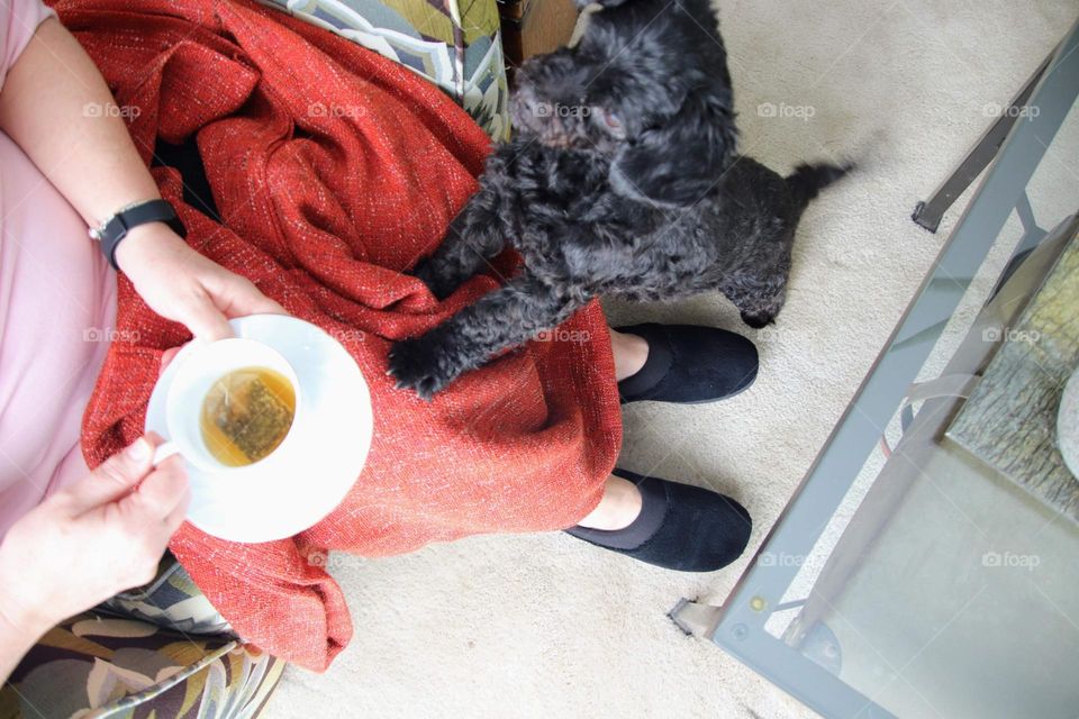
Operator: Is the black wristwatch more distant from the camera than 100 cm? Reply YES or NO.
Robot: NO
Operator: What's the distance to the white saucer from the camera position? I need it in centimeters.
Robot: 53.0 cm
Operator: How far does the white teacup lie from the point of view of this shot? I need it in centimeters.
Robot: 49.2 cm
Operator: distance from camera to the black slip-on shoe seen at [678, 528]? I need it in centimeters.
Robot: 97.4 cm
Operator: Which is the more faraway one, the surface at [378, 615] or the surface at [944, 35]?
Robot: the surface at [944, 35]
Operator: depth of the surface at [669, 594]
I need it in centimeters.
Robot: 102.6 cm
